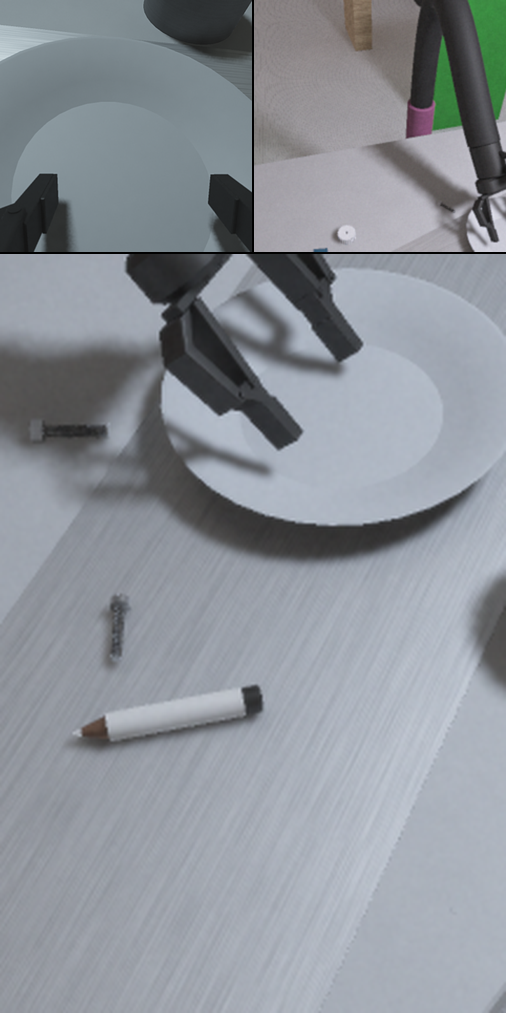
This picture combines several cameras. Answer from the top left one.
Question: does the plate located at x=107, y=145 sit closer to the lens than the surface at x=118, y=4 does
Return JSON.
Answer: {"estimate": true}

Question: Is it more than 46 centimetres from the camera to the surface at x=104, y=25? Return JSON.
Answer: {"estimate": false}

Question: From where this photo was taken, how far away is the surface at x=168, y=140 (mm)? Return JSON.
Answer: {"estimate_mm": 173}

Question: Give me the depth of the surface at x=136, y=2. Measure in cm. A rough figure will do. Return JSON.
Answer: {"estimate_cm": 26}

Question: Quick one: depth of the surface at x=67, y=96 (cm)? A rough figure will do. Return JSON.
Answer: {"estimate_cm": 17}

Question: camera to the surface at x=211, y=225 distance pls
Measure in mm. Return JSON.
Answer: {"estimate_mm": 149}

